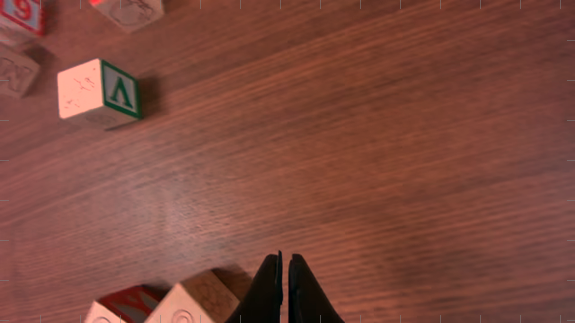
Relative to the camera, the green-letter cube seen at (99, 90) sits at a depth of sixteen centimetres.
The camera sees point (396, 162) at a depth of fifteen centimetres.
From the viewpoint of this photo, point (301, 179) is sixteen centimetres away.
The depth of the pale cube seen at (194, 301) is thirteen centimetres.
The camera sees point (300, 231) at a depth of fifteen centimetres.
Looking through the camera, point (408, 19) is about sixteen centimetres away.
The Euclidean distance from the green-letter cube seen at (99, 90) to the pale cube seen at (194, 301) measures twelve centimetres.
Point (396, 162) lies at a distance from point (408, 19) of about eight centimetres.
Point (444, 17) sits fifteen centimetres from the camera.
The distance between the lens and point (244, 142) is seventeen centimetres.
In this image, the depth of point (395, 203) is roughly fourteen centimetres.
